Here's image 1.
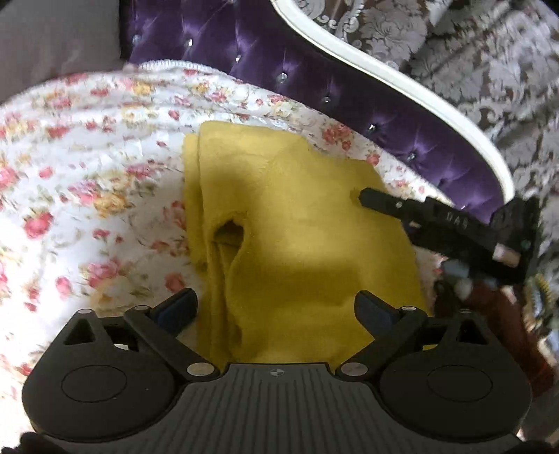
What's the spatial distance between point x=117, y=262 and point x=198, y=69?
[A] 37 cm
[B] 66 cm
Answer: A
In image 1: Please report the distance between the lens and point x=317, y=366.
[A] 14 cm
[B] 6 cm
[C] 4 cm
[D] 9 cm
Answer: B
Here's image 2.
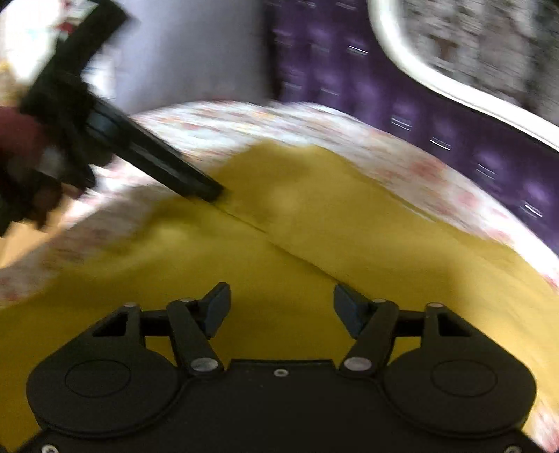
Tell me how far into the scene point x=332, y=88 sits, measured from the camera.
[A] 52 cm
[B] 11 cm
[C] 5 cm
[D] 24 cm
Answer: A
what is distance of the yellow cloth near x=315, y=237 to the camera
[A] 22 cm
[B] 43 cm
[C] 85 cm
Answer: A
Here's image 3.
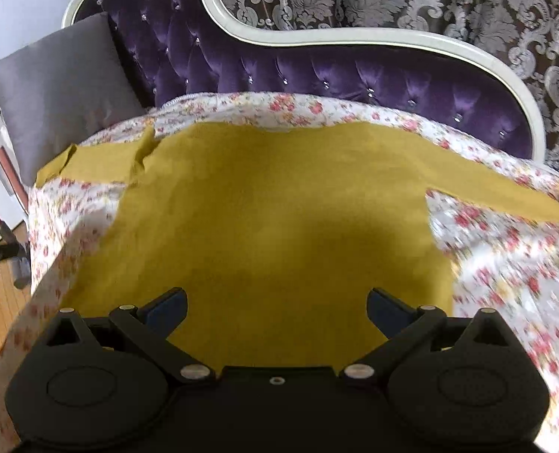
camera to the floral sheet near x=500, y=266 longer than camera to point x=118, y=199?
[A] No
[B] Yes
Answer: A
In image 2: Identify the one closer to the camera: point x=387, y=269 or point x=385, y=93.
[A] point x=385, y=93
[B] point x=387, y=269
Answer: B
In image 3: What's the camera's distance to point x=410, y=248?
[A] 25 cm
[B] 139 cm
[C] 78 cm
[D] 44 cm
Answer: A
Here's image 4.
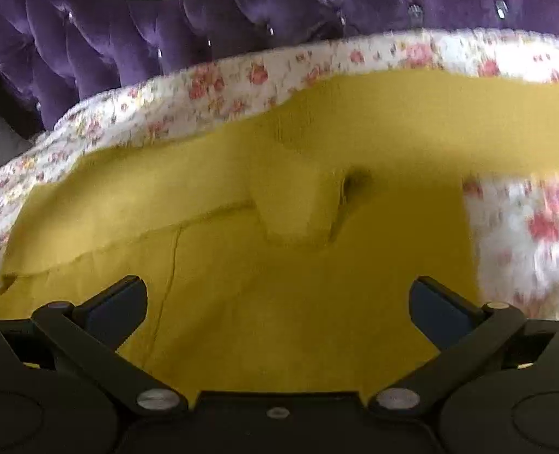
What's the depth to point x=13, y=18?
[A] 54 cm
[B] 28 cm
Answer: A
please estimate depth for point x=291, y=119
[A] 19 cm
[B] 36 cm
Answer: B
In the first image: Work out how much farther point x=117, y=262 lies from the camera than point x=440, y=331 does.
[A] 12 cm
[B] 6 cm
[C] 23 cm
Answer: B
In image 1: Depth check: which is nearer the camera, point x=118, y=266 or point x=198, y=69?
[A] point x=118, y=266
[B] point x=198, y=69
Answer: A
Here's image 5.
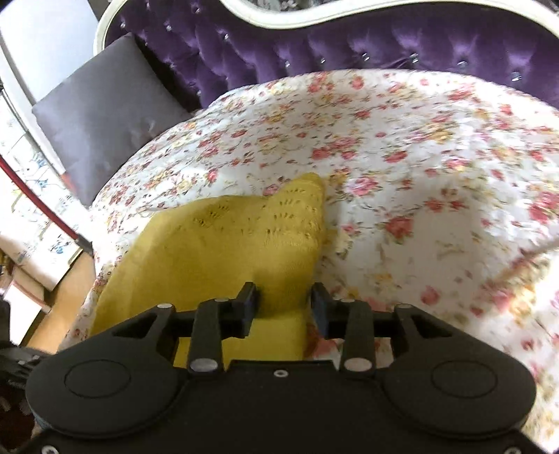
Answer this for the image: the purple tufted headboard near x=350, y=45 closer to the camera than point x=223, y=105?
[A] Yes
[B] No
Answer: A
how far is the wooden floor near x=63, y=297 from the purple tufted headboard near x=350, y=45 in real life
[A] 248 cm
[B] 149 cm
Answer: B
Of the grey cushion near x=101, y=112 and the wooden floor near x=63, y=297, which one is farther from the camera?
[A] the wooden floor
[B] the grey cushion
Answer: A
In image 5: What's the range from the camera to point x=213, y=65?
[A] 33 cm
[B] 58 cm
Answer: B
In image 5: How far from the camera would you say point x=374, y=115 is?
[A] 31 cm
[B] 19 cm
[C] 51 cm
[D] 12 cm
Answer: A
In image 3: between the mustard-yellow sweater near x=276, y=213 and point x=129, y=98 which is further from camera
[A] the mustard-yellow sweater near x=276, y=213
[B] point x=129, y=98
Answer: B
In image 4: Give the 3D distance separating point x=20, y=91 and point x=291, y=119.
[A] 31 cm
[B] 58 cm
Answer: B
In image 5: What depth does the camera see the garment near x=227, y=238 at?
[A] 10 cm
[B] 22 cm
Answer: B
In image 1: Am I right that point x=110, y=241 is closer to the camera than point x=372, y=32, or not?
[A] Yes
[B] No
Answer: A
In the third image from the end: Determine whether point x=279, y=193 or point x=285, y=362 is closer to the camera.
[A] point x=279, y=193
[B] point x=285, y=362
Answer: B
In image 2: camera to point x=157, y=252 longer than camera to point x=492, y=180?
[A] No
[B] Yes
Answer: A
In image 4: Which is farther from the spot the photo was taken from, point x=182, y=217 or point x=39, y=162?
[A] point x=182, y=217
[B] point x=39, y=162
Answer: B
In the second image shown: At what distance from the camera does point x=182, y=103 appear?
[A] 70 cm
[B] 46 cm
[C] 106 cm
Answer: B
